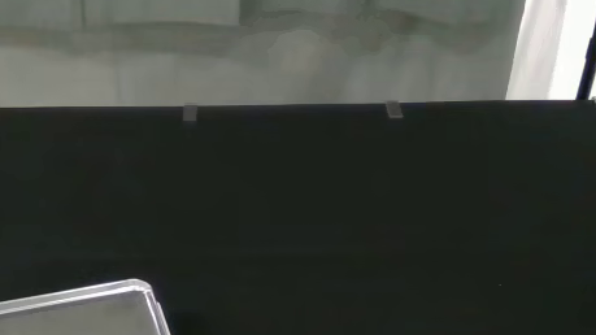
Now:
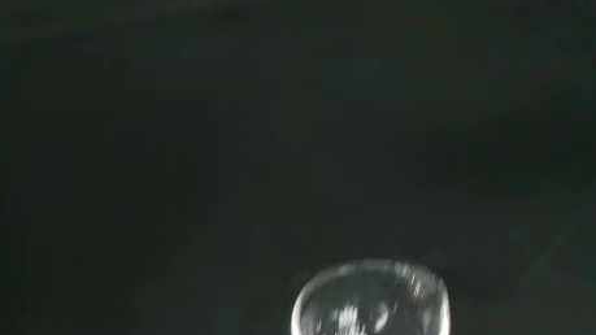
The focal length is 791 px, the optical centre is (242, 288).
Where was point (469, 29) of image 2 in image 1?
[516, 296]
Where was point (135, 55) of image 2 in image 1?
[305, 277]
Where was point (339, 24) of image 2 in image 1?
[434, 279]
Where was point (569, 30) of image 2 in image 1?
[577, 308]
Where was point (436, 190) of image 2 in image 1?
out of view
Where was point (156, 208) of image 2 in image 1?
out of view
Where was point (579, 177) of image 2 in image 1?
out of view
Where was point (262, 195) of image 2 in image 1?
out of view
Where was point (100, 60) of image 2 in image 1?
[283, 277]
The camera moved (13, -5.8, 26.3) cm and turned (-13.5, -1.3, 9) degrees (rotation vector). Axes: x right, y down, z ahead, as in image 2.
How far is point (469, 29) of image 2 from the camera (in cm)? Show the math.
Match in image 1: (516, 296)
Lens distortion: small
Corrected for the turn = (516, 296) rotated by (13.5, 1.3, -9) degrees = (528, 60)
Disparity in x = 528 - 469 = 59 px
Pixels from centre = 528 - 242 = 286 px
Depth = (focal length * move right - pixels from centre * move ahead) / disparity = (791 * 13 - 286 * 26.3) / 59 = (10283 - 7521.8) / 59 = 2761.2 / 59 = 46.8 cm
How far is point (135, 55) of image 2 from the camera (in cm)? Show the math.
Match in image 1: (305, 277)
Lens distortion: small
Corrected for the turn = (305, 277) rotated by (13.5, 1.3, -9) degrees = (308, 75)
Disparity in x = 308 - 135 = 173 px
Pixels from centre = 308 - 242 = 66 px
Depth = (focal length * move right - pixels from centre * move ahead) / disparity = (791 * 13 - 66 * 26.3) / 173 = (10283 - 1735.8) / 173 = 8547.2 / 173 = 49.4 cm
